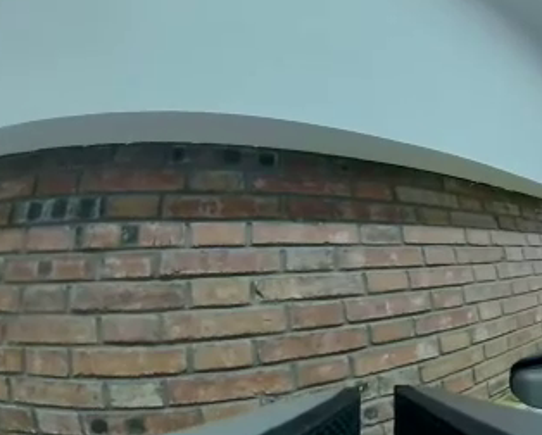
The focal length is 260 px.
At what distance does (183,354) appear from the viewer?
0.46 metres

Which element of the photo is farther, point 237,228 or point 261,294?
point 237,228

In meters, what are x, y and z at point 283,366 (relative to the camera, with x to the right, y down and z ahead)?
(0.010, 0.284, 0.462)

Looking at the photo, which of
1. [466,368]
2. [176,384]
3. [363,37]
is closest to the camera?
[176,384]

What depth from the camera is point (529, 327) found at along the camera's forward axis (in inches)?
20.68

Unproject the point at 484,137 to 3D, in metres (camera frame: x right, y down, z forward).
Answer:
(0.570, -0.257, 0.569)

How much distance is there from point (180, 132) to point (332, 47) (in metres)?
0.38

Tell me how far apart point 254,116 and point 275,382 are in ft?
1.59

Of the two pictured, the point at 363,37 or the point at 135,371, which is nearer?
the point at 135,371

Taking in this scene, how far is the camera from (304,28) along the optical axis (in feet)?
1.90

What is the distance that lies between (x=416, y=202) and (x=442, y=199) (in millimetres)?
104

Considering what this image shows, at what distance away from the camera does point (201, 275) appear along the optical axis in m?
0.51

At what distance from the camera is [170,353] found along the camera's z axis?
0.46 meters

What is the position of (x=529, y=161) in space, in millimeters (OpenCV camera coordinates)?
(813, -232, 588)

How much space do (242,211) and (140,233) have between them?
20.4 cm

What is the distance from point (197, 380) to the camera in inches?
17.38

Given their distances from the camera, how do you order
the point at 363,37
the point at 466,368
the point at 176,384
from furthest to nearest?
the point at 363,37, the point at 466,368, the point at 176,384

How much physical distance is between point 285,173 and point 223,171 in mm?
134

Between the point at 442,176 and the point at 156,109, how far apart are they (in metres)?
0.73

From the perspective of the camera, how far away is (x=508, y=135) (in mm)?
604

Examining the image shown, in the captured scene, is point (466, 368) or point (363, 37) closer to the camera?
point (466, 368)

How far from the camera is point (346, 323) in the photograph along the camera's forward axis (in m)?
0.50

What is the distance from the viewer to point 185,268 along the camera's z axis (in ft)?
1.68
